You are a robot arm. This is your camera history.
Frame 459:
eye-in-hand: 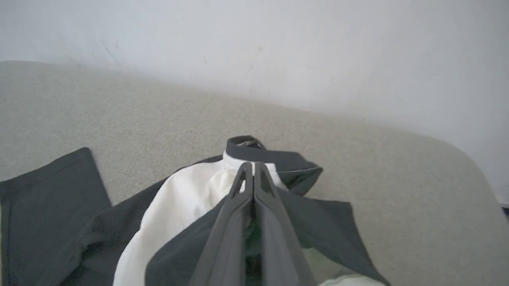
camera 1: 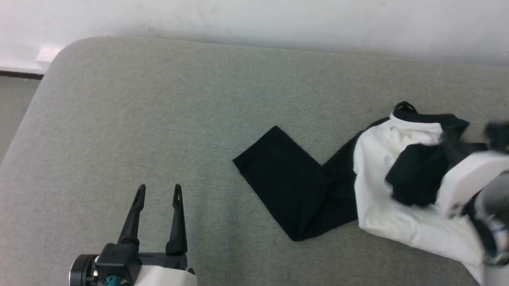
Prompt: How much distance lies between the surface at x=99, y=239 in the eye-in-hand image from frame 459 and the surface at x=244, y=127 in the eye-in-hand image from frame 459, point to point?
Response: About 220 mm.

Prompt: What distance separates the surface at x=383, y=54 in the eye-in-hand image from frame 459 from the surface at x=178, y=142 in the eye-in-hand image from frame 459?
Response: roughly 380 mm

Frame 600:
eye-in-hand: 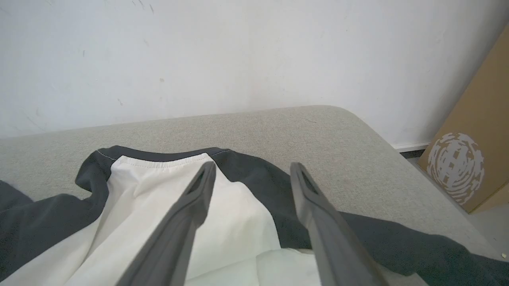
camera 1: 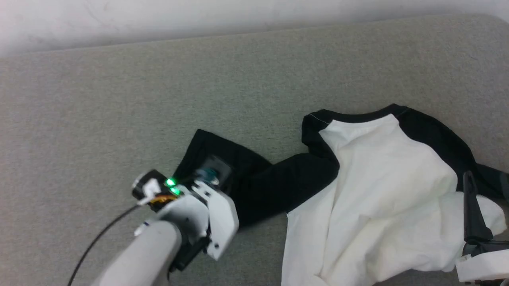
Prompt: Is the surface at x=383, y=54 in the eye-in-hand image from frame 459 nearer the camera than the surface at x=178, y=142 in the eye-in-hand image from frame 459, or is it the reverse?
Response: The surface at x=178, y=142 in the eye-in-hand image from frame 459, it seems.

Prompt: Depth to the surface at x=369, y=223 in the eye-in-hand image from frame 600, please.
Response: I'd say 191 mm.

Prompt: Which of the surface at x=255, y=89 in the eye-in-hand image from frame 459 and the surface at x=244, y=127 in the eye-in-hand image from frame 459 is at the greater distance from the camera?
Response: It would be the surface at x=255, y=89 in the eye-in-hand image from frame 459.

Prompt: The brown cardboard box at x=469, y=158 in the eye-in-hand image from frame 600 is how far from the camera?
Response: 552 mm.

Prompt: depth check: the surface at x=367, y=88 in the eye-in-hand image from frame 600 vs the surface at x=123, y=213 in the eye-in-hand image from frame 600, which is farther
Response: The surface at x=367, y=88 in the eye-in-hand image from frame 600 is farther.

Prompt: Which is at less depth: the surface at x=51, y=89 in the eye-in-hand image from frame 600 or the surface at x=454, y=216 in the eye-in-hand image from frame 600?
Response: Going with the surface at x=454, y=216 in the eye-in-hand image from frame 600.

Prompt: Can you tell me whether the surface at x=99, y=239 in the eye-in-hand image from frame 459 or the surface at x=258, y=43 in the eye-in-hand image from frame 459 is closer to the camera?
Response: Looks like the surface at x=99, y=239 in the eye-in-hand image from frame 459.

